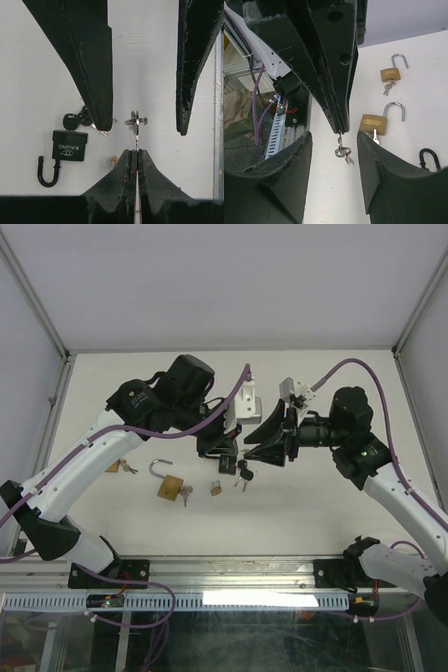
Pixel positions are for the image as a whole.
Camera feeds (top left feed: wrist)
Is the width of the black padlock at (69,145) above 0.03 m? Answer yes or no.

yes

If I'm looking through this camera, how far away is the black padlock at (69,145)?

0.398 m

